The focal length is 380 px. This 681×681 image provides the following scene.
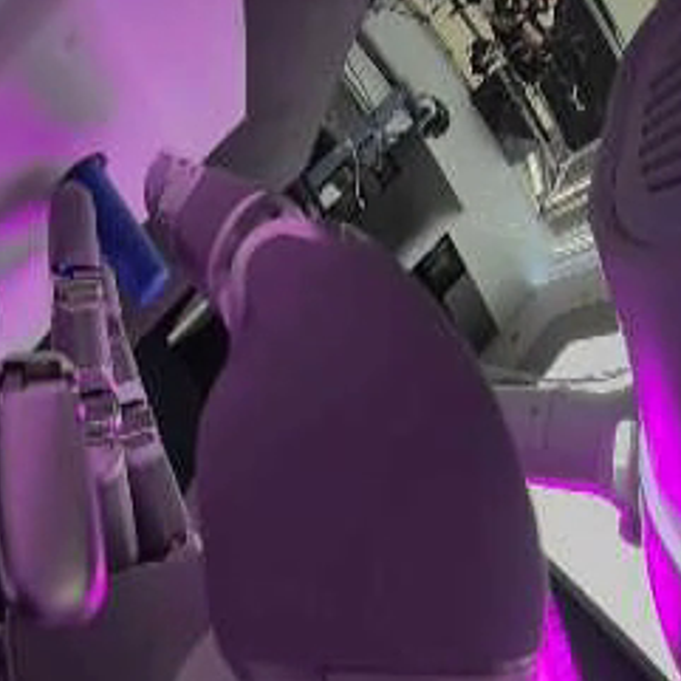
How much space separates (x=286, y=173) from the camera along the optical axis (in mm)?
511

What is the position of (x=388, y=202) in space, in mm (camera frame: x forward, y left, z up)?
(1478, -199, 419)

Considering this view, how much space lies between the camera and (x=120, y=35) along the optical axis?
8.1 centimetres

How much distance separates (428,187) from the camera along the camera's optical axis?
4.798 feet

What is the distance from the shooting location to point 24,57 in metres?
0.05

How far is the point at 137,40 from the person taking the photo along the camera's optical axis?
0.09 m

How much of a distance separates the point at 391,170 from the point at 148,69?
1.45 meters

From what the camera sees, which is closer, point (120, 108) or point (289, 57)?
point (120, 108)

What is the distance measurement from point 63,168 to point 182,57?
0.06 m

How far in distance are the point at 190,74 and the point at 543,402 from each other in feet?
1.45

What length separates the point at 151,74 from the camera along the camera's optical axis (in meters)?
0.11

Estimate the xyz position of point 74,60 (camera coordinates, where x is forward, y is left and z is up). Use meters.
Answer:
(0.071, 0.063, 0.059)

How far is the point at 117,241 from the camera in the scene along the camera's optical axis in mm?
109

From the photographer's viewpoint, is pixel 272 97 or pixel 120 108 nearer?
pixel 120 108

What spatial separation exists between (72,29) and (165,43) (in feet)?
0.14

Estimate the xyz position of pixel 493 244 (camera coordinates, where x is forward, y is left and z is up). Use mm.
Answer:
(3191, -1309, 618)

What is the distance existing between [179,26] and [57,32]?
0.167ft

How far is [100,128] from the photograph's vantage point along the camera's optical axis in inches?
3.94

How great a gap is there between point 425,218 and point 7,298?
148.8cm

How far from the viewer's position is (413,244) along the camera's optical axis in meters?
1.51
